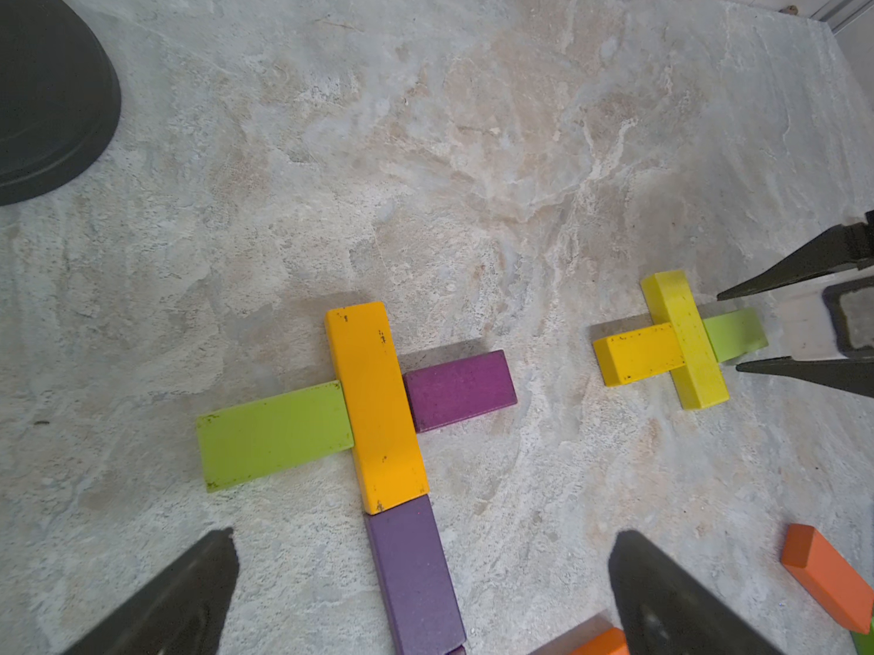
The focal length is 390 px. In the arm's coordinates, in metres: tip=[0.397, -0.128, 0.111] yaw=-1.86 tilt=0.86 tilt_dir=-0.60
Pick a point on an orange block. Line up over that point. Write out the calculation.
Orange block: at (826, 585)
Going straight down, the gripper lands at: (357, 509)
Gap right in the picture ~ 0.297 m
Gap up in the picture ~ -0.048 m
Picture right, in the arm's axes = (cos(yaw), sin(yaw)) = (cos(-1.86), sin(-1.86)) = (-0.285, -0.958)
Picture up, in the arm's axes = (-sin(yaw), cos(yaw)) = (0.958, -0.285)
Move = gap right * picture right + gap up * picture up = 0.297 * (-0.285, -0.958) + (-0.048) * (0.958, -0.285) = (-0.131, -0.271) m
Goal = tip + move = (0.397, -0.128) + (-0.131, -0.271) = (0.266, -0.399) m
Length of the move = sqrt((-0.131)**2 + (-0.271)**2) = 0.301 m
Lined up before moving (within 0.02 m)? 0.301 >= 0.02, so no
